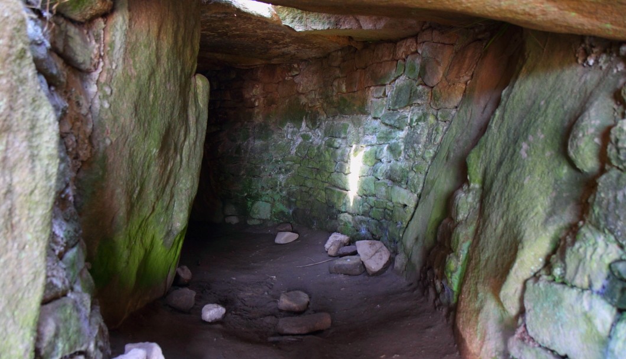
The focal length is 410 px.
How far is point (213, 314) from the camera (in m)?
3.068
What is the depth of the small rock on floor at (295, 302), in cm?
335.5
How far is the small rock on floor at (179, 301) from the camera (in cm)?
311.7
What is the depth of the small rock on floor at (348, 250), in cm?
423.8
